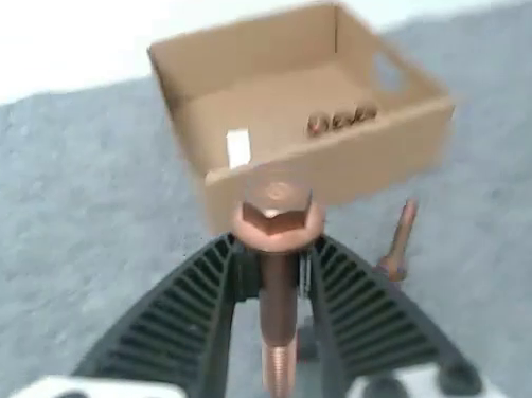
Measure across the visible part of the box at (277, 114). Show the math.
Physical size ≈ 22.1 cm
Edges: (178, 139), (431, 77)
Size in the image = √((431 - 178)² + (139 - 77)²) = 260 px
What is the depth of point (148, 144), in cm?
42.4
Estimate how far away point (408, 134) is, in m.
0.350
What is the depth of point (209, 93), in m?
0.471
